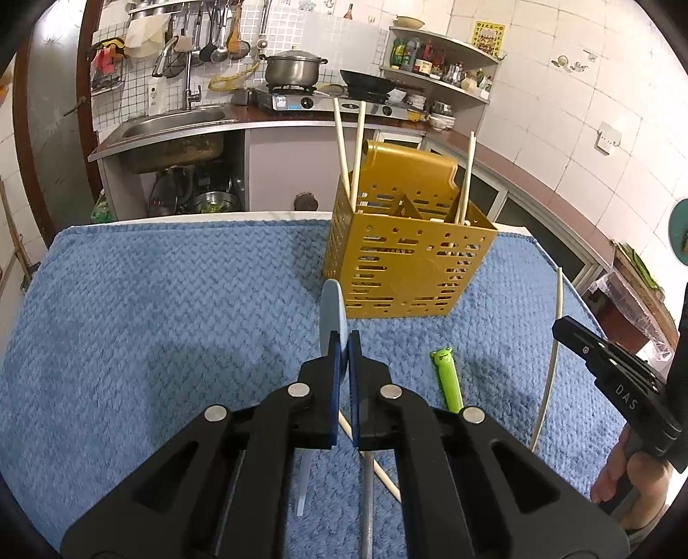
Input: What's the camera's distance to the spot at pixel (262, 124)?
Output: Depth: 81.4 cm.
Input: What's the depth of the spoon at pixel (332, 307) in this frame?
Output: About 13.6 cm.
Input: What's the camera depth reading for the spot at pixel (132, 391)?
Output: I'd say 16.9 cm.
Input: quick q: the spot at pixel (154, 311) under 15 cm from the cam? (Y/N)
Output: N
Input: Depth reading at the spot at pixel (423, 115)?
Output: Close to 142.1 cm.
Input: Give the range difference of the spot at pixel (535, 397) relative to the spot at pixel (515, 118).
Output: Something like -93.7 cm.
